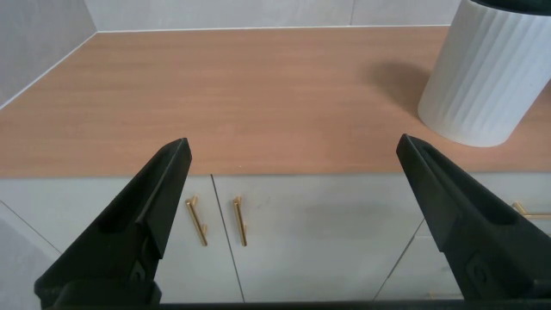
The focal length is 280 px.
1. So how far away from us is the spot at (40,219) in this picture?
54.7 cm
2. which is deeper the spot at (523,165) or the spot at (34,41)
The spot at (34,41)
3. Range to the spot at (137,46)?
74.6 cm
4. What's the depth of the spot at (300,240) in this frame?
60.9 cm
5. Can you tell how far the spot at (316,276) is from the camera?
77.5 cm
